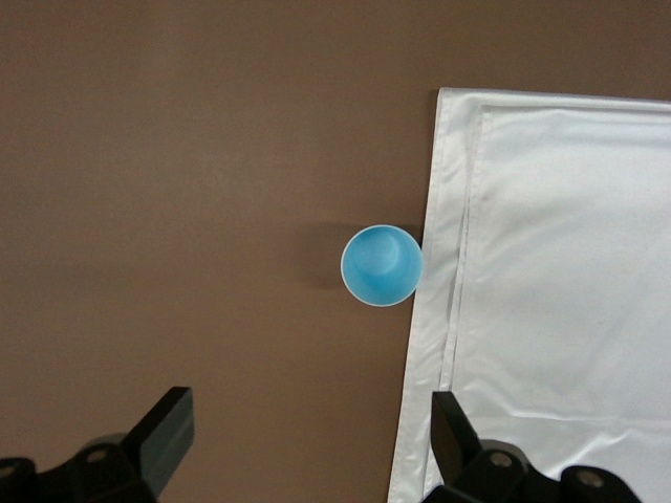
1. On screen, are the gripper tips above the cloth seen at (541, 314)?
no
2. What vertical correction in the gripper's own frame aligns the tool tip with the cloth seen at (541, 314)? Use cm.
3.1 down
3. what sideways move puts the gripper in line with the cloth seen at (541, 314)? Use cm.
24.2 to the right
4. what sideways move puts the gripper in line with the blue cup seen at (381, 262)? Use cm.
5.7 to the right
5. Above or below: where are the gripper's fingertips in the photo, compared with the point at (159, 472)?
above
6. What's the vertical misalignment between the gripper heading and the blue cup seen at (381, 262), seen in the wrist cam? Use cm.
2.9 up
